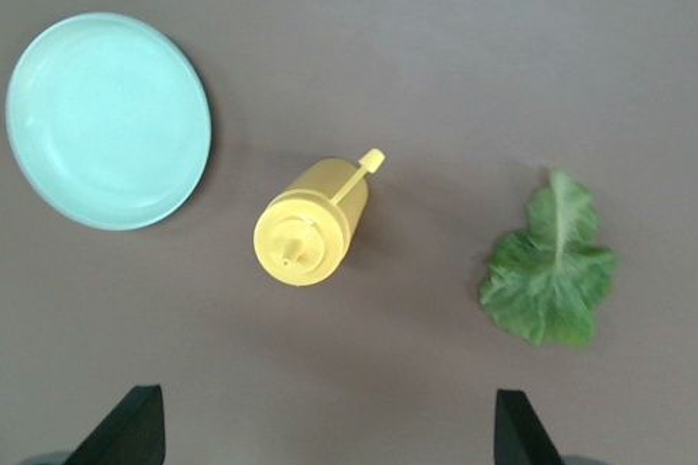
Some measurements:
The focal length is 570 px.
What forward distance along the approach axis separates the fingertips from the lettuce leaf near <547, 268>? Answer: 33.5 cm
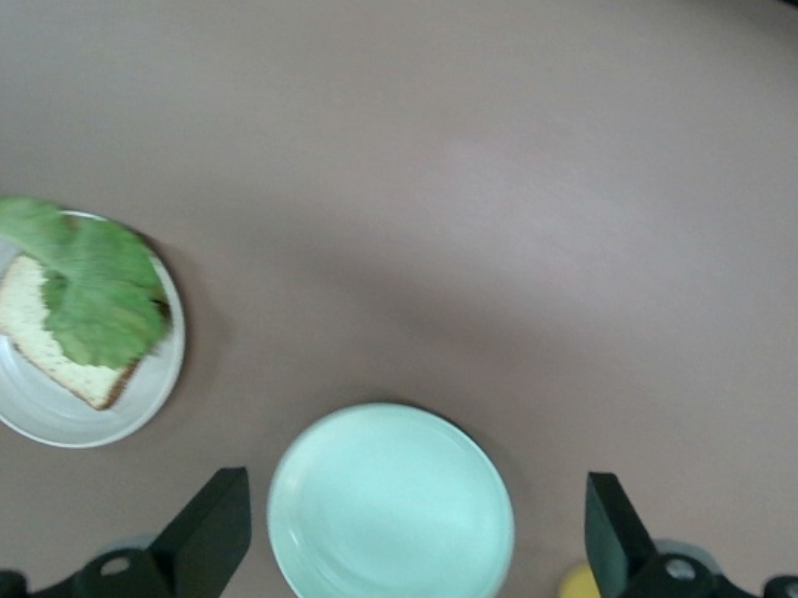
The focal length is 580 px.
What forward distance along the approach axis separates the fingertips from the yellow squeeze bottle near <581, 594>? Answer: 26.9 cm
